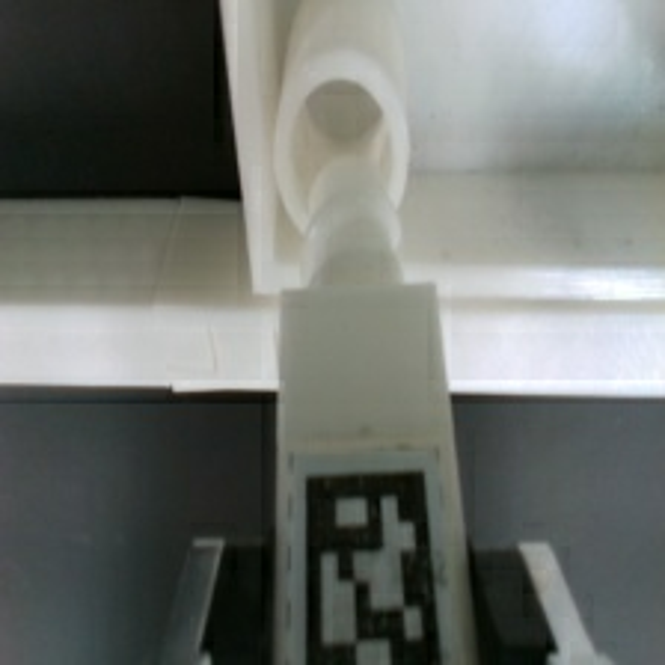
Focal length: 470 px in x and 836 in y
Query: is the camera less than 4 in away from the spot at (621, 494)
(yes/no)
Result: no
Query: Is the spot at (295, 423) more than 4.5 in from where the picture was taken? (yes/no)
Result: no
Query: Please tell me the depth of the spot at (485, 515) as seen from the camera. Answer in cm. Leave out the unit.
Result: 22.9
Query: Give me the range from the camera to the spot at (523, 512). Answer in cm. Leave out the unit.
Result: 22.6
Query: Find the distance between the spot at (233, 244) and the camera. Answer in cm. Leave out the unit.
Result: 14.8
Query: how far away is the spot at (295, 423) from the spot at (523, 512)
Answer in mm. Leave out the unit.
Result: 182
